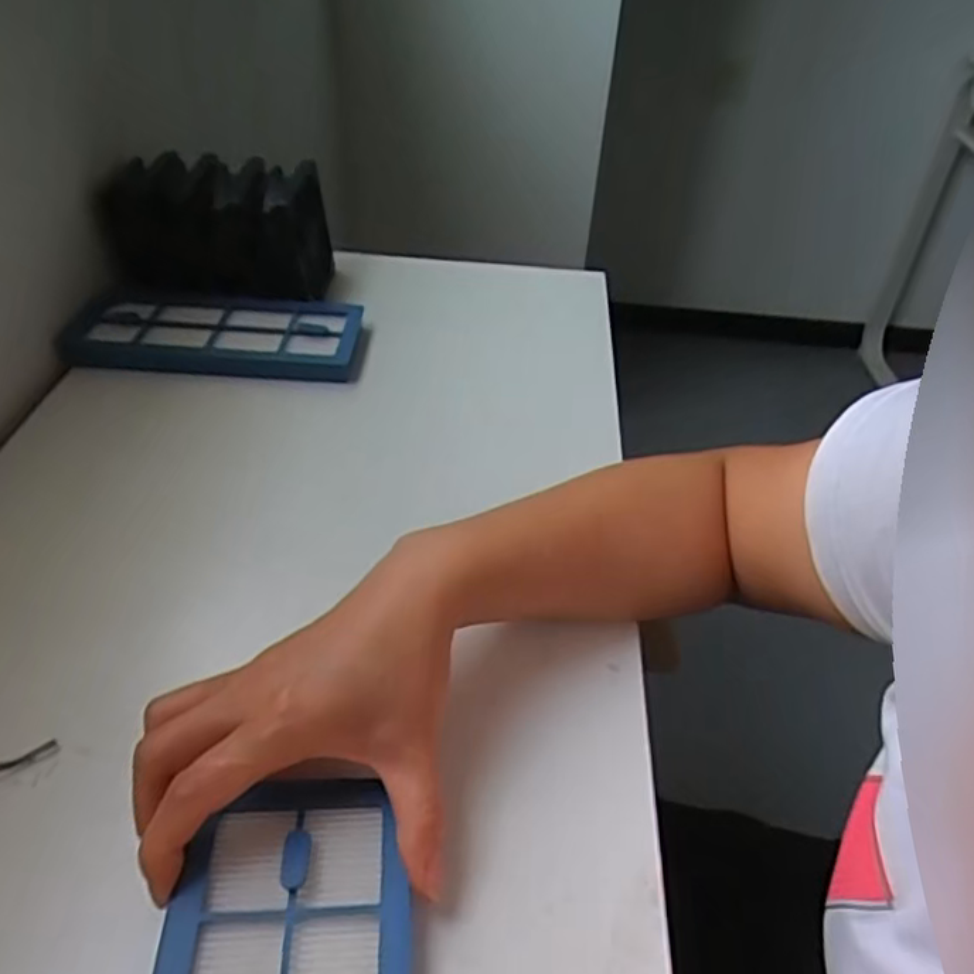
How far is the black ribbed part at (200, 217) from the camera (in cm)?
63.2
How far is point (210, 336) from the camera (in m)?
0.58
